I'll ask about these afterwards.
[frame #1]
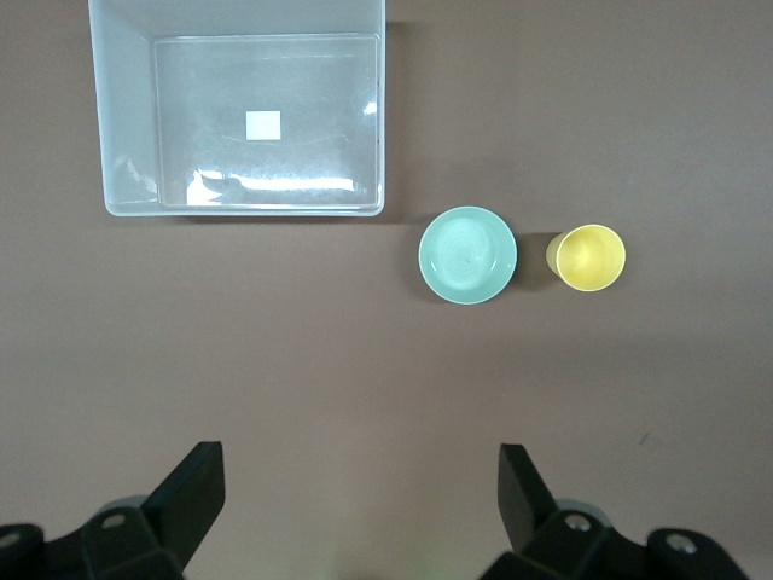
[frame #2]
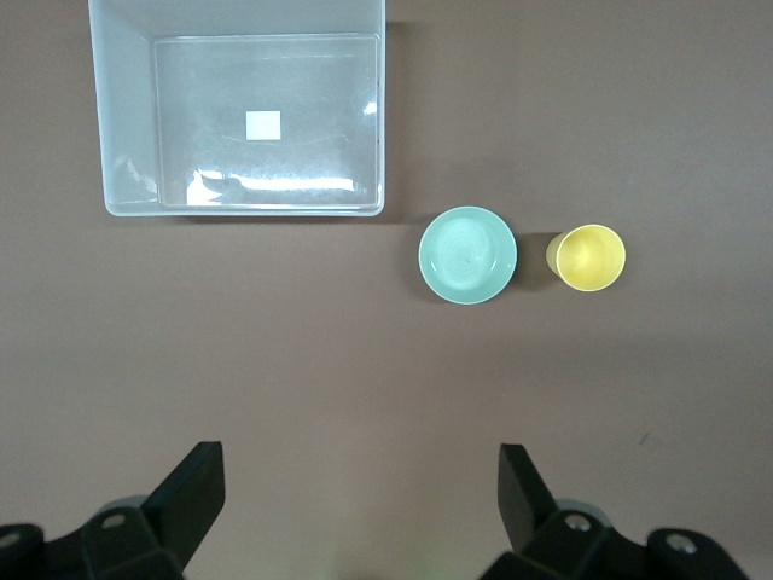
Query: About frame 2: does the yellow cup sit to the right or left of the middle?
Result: right
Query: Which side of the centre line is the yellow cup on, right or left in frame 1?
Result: right
